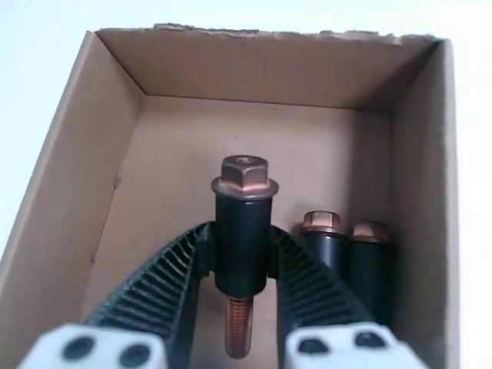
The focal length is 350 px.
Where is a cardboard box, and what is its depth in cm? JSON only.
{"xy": [254, 65], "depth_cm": 16.7}
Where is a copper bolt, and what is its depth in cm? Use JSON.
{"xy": [244, 177], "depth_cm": 11.2}
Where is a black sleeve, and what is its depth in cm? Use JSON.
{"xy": [241, 237], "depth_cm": 11.9}
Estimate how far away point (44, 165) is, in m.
0.14
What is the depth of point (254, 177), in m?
0.12
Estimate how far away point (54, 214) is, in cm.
15.2
